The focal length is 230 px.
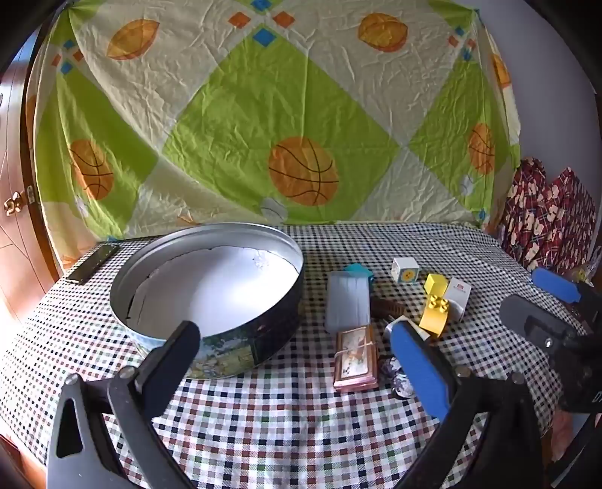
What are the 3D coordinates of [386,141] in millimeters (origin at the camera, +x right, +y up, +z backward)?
(210, 264, -449)

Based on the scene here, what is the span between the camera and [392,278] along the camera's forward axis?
1.200ft

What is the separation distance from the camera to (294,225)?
551mm

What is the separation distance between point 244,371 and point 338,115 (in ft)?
1.57

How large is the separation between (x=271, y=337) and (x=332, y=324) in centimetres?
7.7

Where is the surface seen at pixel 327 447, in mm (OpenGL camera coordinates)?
(28, -161, -144)

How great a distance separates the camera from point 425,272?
37.9 centimetres

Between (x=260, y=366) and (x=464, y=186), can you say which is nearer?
(x=260, y=366)

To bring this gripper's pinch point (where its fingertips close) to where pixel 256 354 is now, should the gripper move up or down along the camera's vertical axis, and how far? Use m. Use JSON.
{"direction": "down", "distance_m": 0.062}

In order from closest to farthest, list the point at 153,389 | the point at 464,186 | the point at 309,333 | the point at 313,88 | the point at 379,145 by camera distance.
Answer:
1. the point at 153,389
2. the point at 309,333
3. the point at 313,88
4. the point at 379,145
5. the point at 464,186

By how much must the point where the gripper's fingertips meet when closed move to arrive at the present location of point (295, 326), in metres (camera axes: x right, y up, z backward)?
(0.002, -0.046, -0.129)

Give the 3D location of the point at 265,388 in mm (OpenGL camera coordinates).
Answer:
(-28, -129, -199)

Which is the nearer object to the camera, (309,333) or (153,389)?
(153,389)

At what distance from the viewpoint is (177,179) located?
1.463 feet

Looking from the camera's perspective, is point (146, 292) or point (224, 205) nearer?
point (146, 292)

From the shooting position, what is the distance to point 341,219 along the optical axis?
21.93 inches

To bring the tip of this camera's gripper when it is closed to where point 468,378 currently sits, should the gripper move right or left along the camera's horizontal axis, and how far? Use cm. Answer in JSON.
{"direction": "right", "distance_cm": 6.4}

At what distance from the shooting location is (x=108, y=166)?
0.37m

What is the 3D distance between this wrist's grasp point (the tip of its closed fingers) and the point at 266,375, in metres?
0.12

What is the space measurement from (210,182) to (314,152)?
0.760 ft

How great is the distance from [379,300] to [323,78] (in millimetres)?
431

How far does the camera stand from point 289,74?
349mm

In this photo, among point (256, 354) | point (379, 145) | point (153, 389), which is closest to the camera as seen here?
point (153, 389)

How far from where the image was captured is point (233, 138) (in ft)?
1.33

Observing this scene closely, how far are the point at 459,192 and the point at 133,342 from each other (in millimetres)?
785

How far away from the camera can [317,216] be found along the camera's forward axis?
0.54 m

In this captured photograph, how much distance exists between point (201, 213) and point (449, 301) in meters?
0.52
